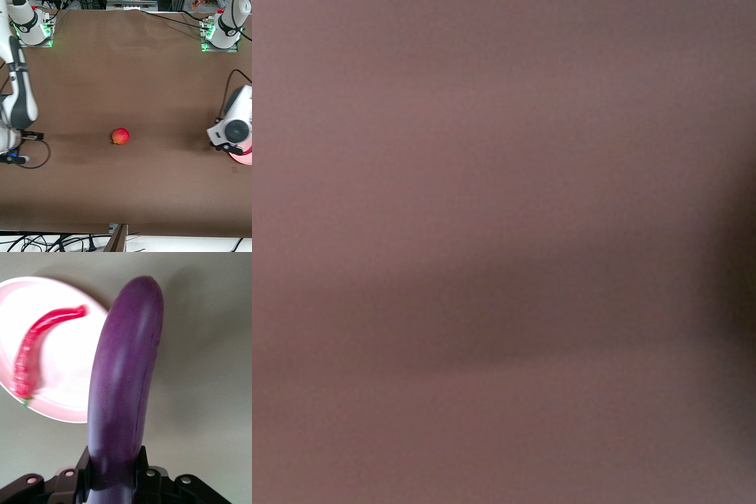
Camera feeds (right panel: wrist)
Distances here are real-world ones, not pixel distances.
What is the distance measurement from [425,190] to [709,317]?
0.354 ft

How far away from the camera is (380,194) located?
241 millimetres

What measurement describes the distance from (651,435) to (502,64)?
5.68 inches

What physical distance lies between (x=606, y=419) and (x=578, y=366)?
0.083 ft

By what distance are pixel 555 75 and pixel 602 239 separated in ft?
0.178

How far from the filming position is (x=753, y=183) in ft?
0.858

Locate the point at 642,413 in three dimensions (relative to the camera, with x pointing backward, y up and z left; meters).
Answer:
(-0.286, -0.058, -0.049)

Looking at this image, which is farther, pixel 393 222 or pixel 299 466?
pixel 299 466

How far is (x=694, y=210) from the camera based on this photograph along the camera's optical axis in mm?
261

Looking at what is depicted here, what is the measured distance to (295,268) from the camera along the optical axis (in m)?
0.245

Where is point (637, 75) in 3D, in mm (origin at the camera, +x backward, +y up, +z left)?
(-243, 51, -38)

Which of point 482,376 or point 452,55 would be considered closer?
point 452,55

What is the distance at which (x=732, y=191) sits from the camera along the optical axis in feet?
0.857

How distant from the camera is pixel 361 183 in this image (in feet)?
0.785

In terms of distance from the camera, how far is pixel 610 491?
0.297m

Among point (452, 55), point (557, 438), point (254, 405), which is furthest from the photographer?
point (557, 438)

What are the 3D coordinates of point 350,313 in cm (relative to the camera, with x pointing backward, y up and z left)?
(-25.4, -2.0, 5.0)

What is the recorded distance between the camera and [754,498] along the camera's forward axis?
1.013 feet

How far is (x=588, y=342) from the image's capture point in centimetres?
27.2

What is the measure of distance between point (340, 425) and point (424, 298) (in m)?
0.056

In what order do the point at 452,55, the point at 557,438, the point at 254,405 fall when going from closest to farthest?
the point at 452,55 → the point at 254,405 → the point at 557,438

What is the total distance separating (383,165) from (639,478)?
0.500 feet
